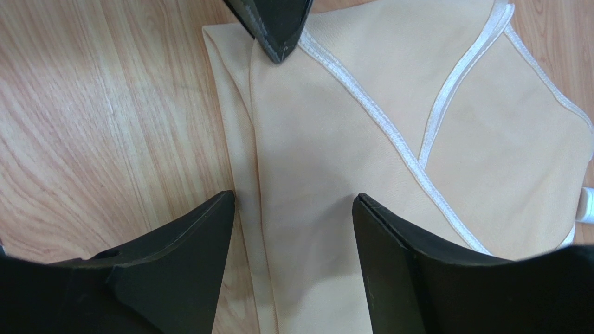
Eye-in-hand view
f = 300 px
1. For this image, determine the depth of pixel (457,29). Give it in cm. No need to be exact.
Close to 22 cm.
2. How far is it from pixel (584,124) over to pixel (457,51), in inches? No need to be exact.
Roughly 7 in.
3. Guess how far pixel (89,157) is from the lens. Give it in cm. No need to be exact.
About 13 cm from the camera.
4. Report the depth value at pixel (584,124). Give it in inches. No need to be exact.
That's 11 in.
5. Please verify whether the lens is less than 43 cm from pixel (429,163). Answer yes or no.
yes
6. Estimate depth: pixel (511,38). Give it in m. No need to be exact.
Somewhere near 0.24 m.
